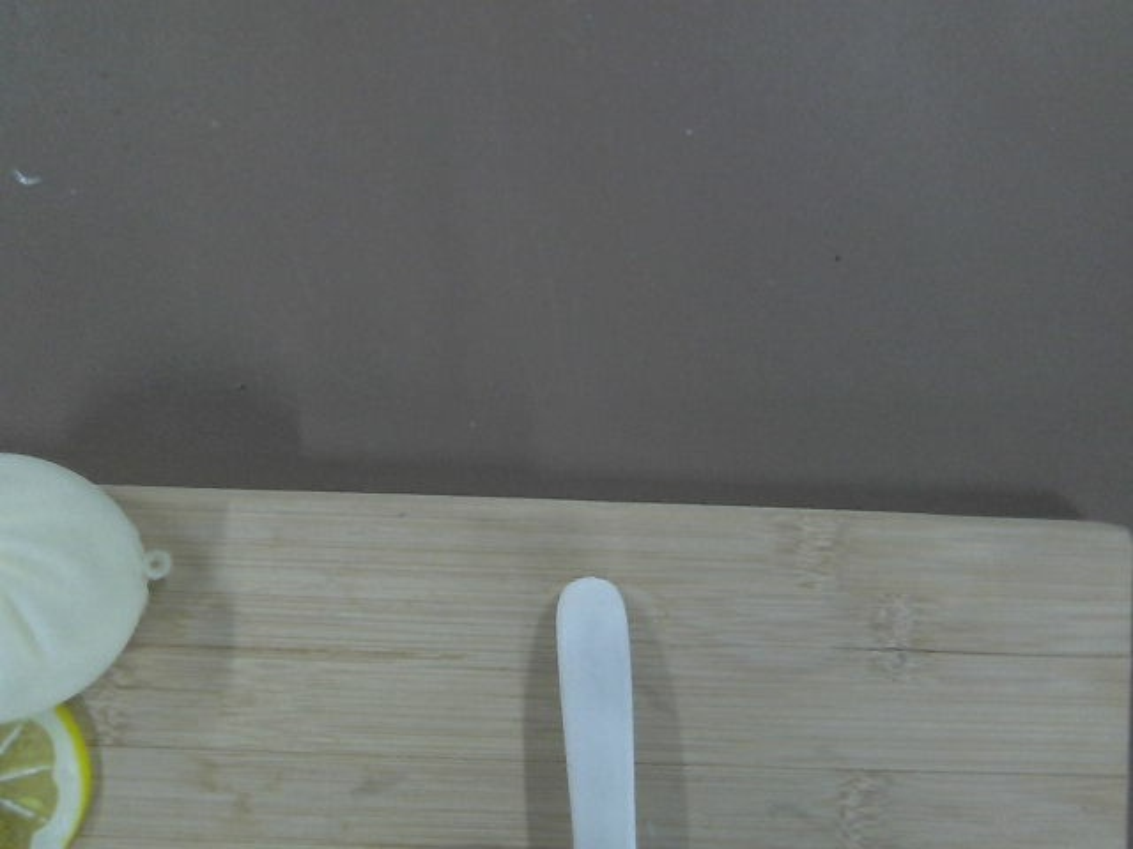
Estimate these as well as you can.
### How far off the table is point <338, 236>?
approximately 0.0 cm

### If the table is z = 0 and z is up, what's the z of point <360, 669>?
approximately 1.5 cm

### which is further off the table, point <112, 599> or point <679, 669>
point <112, 599>

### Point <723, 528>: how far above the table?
approximately 1.5 cm

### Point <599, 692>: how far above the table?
approximately 2.5 cm

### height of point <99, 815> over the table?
approximately 1.6 cm

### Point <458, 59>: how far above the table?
approximately 0.0 cm

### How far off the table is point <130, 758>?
approximately 1.6 cm

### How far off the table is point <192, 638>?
approximately 1.6 cm

